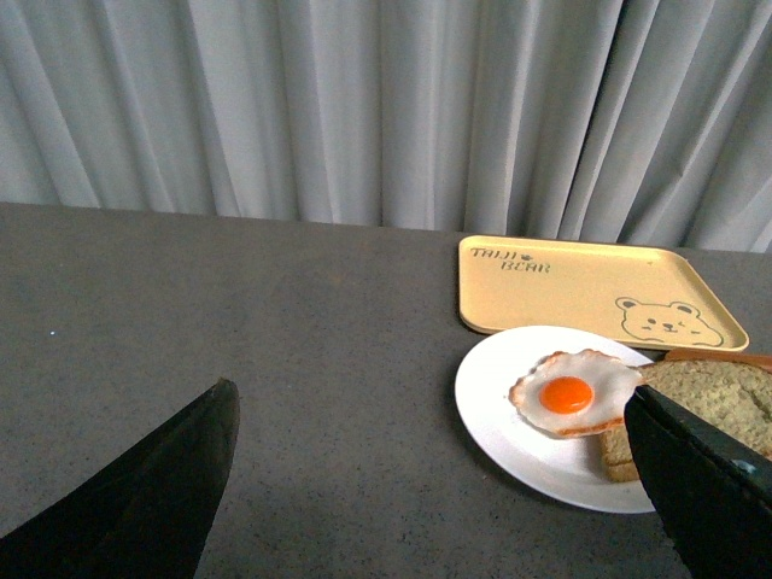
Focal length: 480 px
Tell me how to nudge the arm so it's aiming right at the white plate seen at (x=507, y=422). 9.5 centimeters to the right and 22.8 centimeters down, roughly.
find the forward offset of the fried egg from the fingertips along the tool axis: Estimated 23.7 centimeters.
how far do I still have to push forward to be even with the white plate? Roughly 22.3 centimeters ahead of the tips.
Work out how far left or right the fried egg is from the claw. For the fried egg: 14.9 centimeters to the right.
